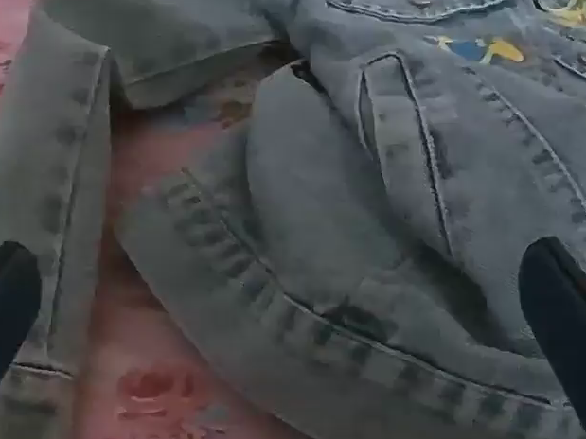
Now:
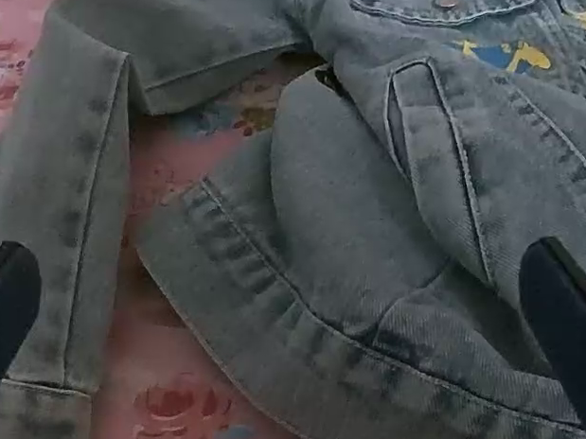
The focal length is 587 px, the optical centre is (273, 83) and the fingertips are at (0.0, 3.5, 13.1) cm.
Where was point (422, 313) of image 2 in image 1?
[389, 292]
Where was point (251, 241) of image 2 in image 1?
[227, 227]
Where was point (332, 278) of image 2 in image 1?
[303, 259]
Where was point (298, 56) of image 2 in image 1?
[275, 51]
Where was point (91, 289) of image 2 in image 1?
[73, 275]
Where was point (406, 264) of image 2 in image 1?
[374, 246]
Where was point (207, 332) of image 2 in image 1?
[185, 316]
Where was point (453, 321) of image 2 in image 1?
[419, 299]
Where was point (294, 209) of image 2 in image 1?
[268, 195]
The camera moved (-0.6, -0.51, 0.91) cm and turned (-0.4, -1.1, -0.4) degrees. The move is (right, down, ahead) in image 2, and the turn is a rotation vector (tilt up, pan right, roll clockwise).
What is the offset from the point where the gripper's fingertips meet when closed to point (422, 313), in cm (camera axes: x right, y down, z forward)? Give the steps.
In image 1: (389, 292)
Lens distortion: too large to triangulate
Estimated depth: about 16.2 cm
Right of the camera: about 4.5 cm
Down from the camera: about 6.9 cm
Offset = (right, down, depth) - fingertips = (4.5, 6.9, 16.2) - (0.0, 3.5, 13.1) = (4.5, 3.4, 3.1) cm
Is that point where the fingertips would close? no
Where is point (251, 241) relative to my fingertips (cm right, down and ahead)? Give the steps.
In image 1: (227, 227)
Lens distortion: small
Without the rotation = (227, 227) rotated by (0.4, 1.1, 0.4) degrees = (237, 222)
Disparity in y = 222 - 241 = -19 px
Pixels from centre = 222 - 83 = 139 px
Depth = (focal length * move down - pixels from centre * move ahead) / disparity = (587 * (-0.51) - 139 * 0.91) / (-19) = (-299.37 - 126.49) / (-19) = -425.86 / (-19) = 22.4 cm
Right of the camera: about -0.9 cm
Down from the camera: about 6.2 cm
Offset = (right, down, depth) - fingertips = (-0.9, 6.2, 22.4) - (0.0, 3.5, 13.1) = (-0.9, 2.7, 9.3) cm
Is that point where the fingertips would close? no
